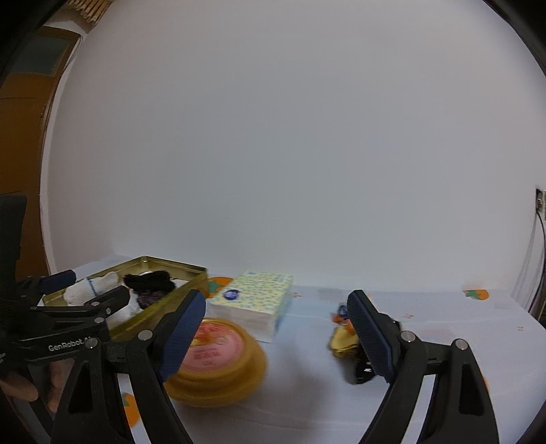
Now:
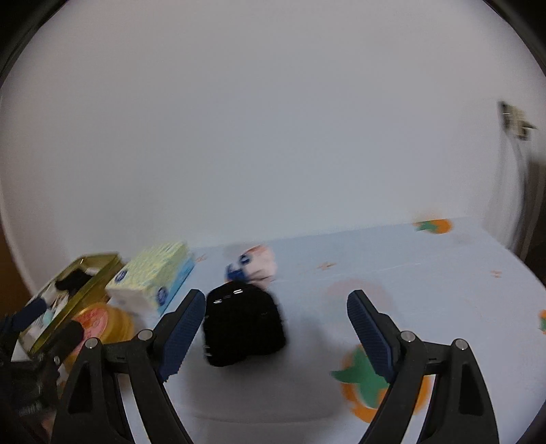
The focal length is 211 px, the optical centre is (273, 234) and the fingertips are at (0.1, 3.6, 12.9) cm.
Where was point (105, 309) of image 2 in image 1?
[234, 329]
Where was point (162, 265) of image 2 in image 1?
[281, 294]
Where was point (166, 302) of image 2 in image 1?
[278, 330]
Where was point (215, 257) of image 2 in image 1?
[310, 296]
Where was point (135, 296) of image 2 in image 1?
[258, 319]
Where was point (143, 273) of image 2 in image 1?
[264, 297]
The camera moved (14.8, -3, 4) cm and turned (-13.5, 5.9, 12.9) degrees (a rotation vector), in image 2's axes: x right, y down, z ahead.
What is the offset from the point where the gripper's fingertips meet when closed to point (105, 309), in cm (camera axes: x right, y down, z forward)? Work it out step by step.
Match in image 1: (234, 329)
Lens distortion: too large to triangulate
Depth by eye: about 17.6 cm
Right of the camera: about -19.5 cm
Down from the camera: about 8.7 cm
Offset = (right, down, depth) - fingertips = (-19.5, 8.7, 17.6) - (0.1, 3.6, 12.9) = (-19.6, 5.1, 4.7) cm
Would closing now pinch that exact spot? no
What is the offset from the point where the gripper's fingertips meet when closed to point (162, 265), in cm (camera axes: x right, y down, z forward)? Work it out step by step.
Match in image 1: (281, 294)
Lens distortion: too large to triangulate
Depth by eye: about 26.1 cm
Right of the camera: about -15.3 cm
Down from the camera: about 4.2 cm
Offset = (right, down, depth) - fingertips = (-15.3, 4.2, 26.1) - (0.1, 3.6, 12.9) = (-15.4, 0.6, 13.2) cm
Would closing now pinch that exact spot? no
